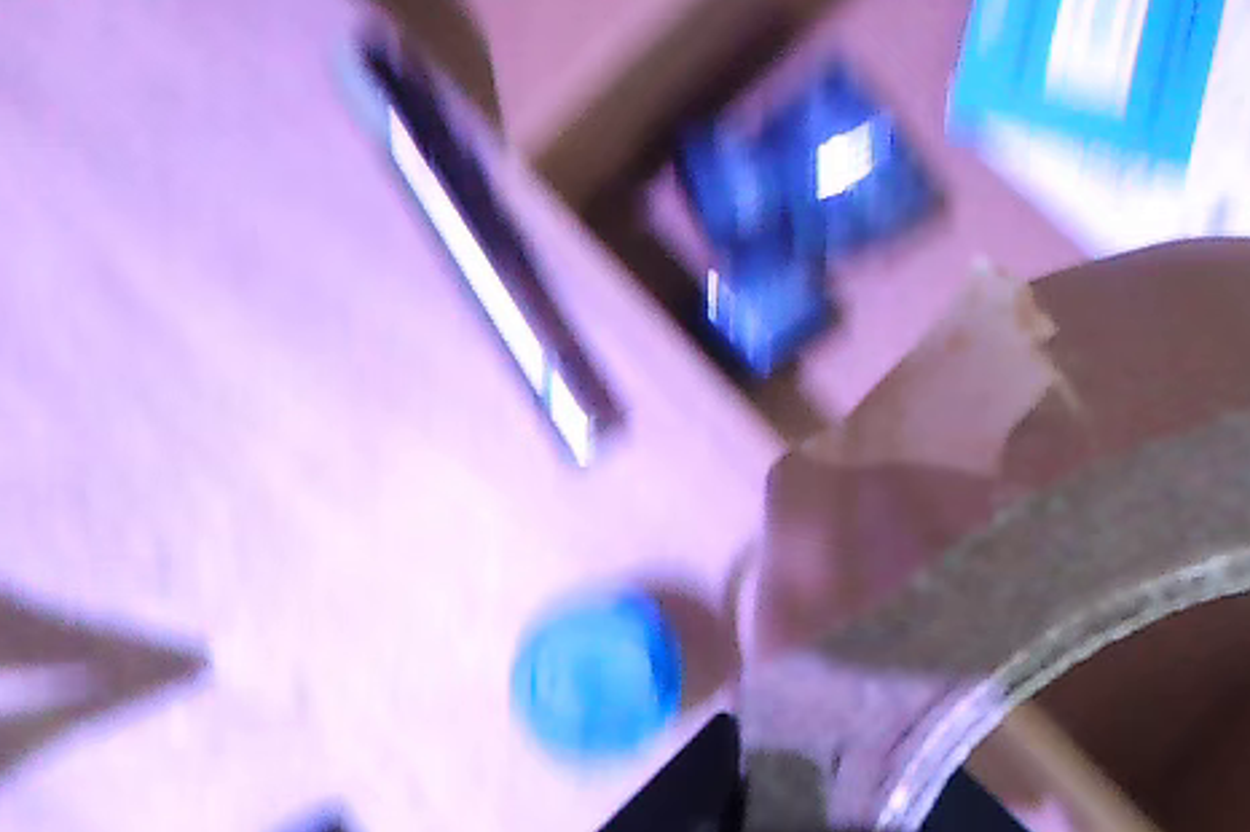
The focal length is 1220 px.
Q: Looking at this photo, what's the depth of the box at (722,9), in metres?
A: Roughly 0.267 metres
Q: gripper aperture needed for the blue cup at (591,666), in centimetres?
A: Roughly 3.6 centimetres
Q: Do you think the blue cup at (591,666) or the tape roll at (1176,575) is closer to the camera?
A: The tape roll
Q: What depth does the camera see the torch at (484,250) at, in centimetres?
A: Roughly 29.7 centimetres
